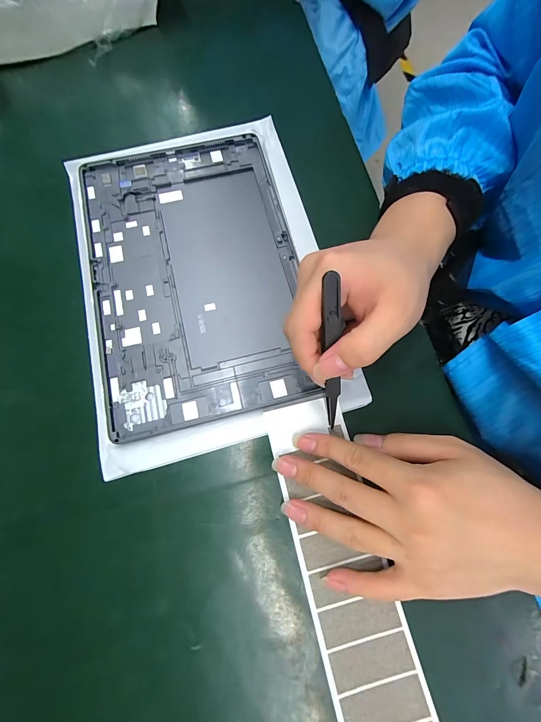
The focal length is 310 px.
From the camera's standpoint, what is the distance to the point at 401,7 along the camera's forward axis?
0.518 m

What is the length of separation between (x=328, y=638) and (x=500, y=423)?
0.205 m

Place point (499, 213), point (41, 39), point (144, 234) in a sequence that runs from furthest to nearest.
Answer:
1. point (41, 39)
2. point (144, 234)
3. point (499, 213)

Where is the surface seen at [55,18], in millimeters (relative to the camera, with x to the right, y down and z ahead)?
(-221, -351, 320)

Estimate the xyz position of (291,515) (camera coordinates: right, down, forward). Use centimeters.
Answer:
(1.4, 10.3, 20.8)

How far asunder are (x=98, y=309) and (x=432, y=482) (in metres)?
0.266

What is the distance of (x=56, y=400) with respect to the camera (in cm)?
24.4

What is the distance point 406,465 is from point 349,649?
12.0 cm

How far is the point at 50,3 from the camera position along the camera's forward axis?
0.310m

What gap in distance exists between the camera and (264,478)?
0.721 feet

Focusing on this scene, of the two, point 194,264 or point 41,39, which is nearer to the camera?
point 194,264

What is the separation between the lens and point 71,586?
20.5 centimetres

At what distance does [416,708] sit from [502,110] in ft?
1.282

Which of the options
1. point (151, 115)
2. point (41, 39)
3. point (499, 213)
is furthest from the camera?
point (151, 115)

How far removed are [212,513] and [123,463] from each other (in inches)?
2.83

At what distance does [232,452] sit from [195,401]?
1.82 inches

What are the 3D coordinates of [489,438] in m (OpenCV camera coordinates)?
(0.187, 0.067, 0.267)

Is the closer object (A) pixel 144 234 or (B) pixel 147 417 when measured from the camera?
(B) pixel 147 417

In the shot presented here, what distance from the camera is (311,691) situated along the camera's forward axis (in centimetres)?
18.6

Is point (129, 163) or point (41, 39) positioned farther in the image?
point (41, 39)

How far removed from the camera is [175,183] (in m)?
0.288

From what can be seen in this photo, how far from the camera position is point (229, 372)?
0.237 metres

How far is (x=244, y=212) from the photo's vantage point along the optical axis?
281 mm
